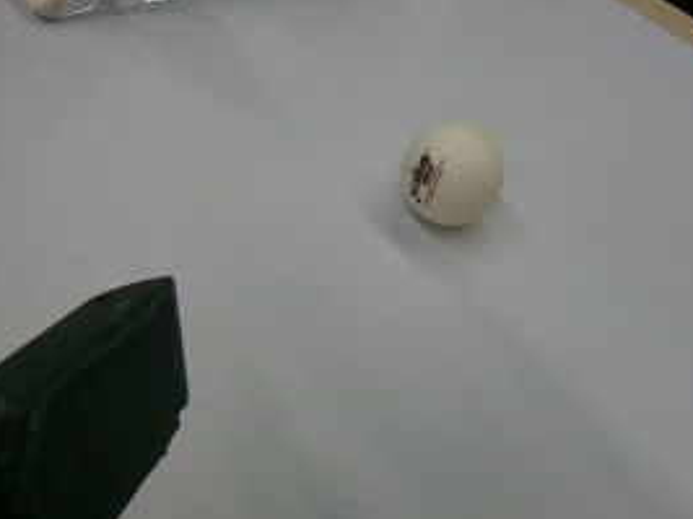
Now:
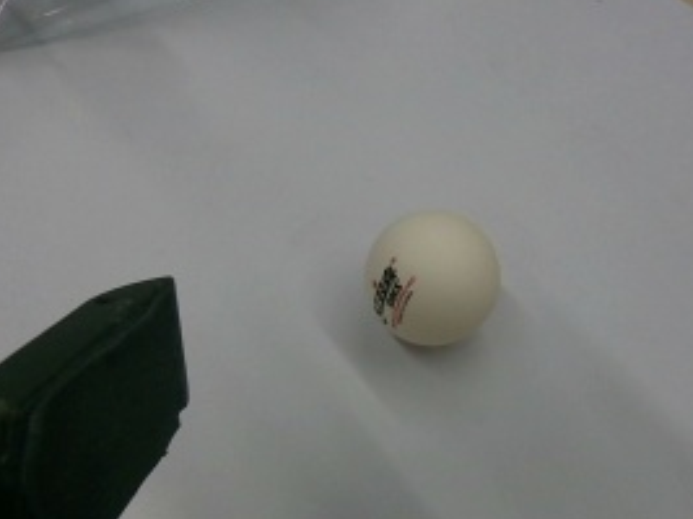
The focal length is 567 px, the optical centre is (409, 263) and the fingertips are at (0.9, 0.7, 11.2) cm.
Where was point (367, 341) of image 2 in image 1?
[396, 224]
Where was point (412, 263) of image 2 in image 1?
[443, 150]
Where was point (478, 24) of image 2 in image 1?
[471, 20]
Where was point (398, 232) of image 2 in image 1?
[429, 132]
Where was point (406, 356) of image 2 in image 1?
[429, 237]
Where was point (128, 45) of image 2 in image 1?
[193, 19]
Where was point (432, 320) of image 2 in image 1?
[454, 200]
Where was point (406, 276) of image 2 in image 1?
[438, 158]
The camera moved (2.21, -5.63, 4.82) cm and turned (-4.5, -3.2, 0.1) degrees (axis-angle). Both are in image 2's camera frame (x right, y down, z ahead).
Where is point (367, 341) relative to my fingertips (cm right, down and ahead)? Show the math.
Match in image 1: (396, 224)
Lens distortion: small
Without the rotation = (396, 224) rotated by (4.5, 3.2, -0.1) degrees = (428, 179)
Parallax in y = 179 - 341 = -162 px
Pixels from centre = 179 - 263 = -84 px
Depth = (focal length * move down - pixels from centre * move ahead) / parallax = (567 * (-5.63) - (-84) * 4.82) / (-162) = (-3192.21 - (-404.88)) / (-162) = -2787.33 / (-162) = 17.2 cm
Right of the camera = (x - centre x) * depth / focal length = (367 - 409) * 17.2 / 567 = -1.3 cm
Down from the camera = (y - centre y) * depth / focal length = (341 - 263) * 17.2 / 567 = 2.4 cm
From the fingertips = (right, down, depth) - fingertips = (-1.3, 2.4, 17.2) - (0.9, 0.7, 11.2) = (-2.2, 1.7, 6.0) cm
Between the fingers? no
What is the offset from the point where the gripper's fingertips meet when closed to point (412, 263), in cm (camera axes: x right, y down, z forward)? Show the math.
Match in image 1: (443, 150)
Lens distortion: small
Without the rotation = (443, 150) rotated by (4.5, 3.2, -0.1) degrees = (476, 102)
Parallax in y = 102 - 263 = -161 px
Pixels from centre = 102 - 263 = -161 px
Depth = (focal length * move down - pixels from centre * move ahead) / parallax = (567 * (-5.63) - (-161) * 4.82) / (-161) = (-3192.21 - (-776.02)) / (-161) = -2416.19 / (-161) = 15.0 cm
Right of the camera = (x - centre x) * depth / focal length = (412 - 409) * 15.0 / 567 = 0.1 cm
Down from the camera = (y - centre y) * depth / focal length = (263 - 263) * 15.0 / 567 = 0.0 cm
From the fingertips = (right, down, depth) - fingertips = (0.1, 0.0, 15.0) - (0.9, 0.7, 11.2) = (-0.8, -0.7, 3.8) cm
Between the fingers? no
